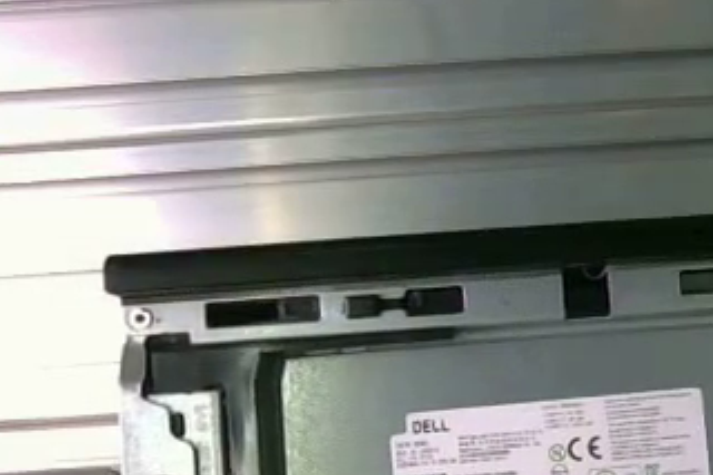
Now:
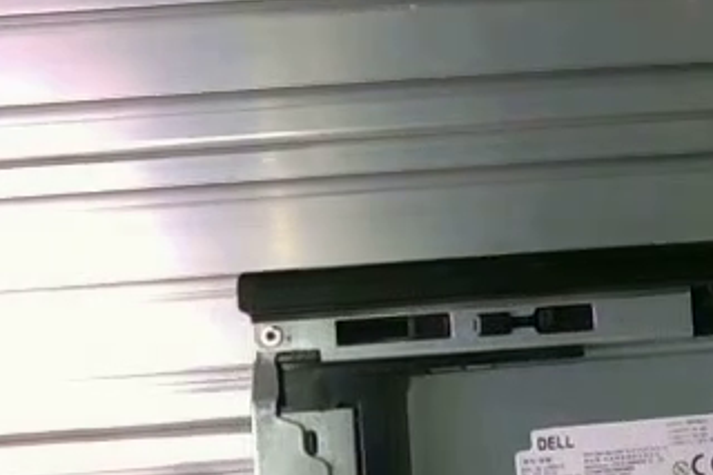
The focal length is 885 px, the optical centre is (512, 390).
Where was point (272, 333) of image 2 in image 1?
[142, 315]
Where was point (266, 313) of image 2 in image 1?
[134, 295]
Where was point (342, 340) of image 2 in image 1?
[211, 322]
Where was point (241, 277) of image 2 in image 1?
[109, 259]
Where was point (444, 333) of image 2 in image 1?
[313, 315]
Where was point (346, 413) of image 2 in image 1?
[212, 395]
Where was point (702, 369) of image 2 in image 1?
[579, 352]
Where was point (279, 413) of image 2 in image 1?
[145, 395]
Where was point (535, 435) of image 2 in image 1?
[410, 419]
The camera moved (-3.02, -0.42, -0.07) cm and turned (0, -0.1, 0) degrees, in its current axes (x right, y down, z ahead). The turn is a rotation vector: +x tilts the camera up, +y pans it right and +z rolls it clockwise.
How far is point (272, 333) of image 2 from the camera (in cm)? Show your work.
Match in image 1: (142, 315)
Lens distortion: small
Corrected for the turn = (142, 315) rotated by (0, 0.1, 0) degrees = (144, 315)
Shift in x = 144 - 272 = -128 px
Pixels from centre = 144 - 512 = -368 px
Depth = (focal length * move right - pixels from centre * move ahead) / shift = (885 * (-3.02) - (-368) * (-0.07)) / (-128) = (-2672.7 - 25.76) / (-128) = -2698.46 / (-128) = 21.1 cm
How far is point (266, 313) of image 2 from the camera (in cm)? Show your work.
Match in image 1: (134, 295)
Lens distortion: small
Corrected for the turn = (134, 295) rotated by (0, 0.1, 0) degrees = (136, 295)
Shift in x = 136 - 266 = -130 px
Pixels from centre = 136 - 512 = -376 px
Depth = (focal length * move right - pixels from centre * move ahead) / shift = (885 * (-3.02) - (-376) * (-0.07)) / (-130) = (-2672.7 - 26.32) / (-130) = -2699.02 / (-130) = 20.8 cm
